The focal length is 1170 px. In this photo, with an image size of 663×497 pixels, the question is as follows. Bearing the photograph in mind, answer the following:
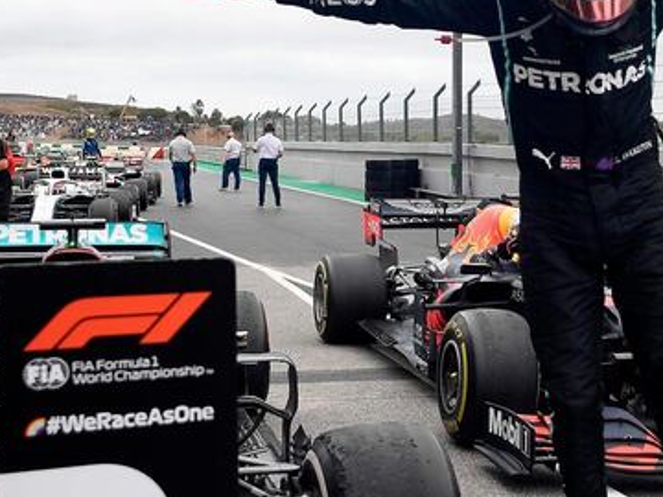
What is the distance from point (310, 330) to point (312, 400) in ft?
8.84

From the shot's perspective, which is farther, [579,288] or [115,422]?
[579,288]

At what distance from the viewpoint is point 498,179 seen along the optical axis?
2316cm

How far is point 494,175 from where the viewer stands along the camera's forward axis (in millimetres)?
23454

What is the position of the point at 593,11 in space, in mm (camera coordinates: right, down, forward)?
(670, -605, 3051)

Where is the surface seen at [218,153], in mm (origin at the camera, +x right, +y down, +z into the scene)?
(-6168, -5156, 63652)

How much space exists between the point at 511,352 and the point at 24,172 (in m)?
17.4

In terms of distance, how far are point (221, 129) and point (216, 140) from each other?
14.1 ft

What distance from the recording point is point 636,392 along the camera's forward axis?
19.2ft

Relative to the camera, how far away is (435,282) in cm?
715

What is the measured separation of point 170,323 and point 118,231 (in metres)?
4.26

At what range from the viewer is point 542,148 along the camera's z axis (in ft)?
10.4

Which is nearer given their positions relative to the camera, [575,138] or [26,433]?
[26,433]

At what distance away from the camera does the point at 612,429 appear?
17.7 feet

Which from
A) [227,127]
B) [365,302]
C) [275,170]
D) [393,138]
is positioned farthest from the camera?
[227,127]

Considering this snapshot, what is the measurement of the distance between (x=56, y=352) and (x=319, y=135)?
38636 mm

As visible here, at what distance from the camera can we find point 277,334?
31.2 ft

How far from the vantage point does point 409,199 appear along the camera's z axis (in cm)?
1015

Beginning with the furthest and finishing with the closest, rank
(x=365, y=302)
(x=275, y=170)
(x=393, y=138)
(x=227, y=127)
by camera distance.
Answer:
(x=227, y=127), (x=393, y=138), (x=275, y=170), (x=365, y=302)

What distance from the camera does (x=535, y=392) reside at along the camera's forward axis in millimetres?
5702

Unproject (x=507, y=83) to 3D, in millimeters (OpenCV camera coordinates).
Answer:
(489, -459, 3310)

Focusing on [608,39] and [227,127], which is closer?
[608,39]

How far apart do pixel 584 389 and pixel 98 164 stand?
67.3 ft
